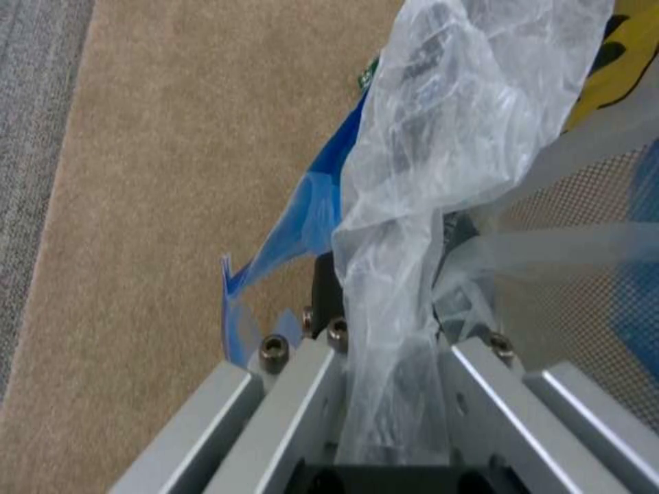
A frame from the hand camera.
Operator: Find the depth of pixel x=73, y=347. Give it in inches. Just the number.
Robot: 14
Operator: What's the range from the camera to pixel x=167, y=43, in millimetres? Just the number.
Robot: 492
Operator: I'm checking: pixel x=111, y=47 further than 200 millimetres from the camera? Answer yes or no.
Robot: yes
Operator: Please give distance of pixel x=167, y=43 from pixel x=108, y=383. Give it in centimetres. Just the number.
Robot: 36
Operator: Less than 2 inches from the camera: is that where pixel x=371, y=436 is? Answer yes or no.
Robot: no
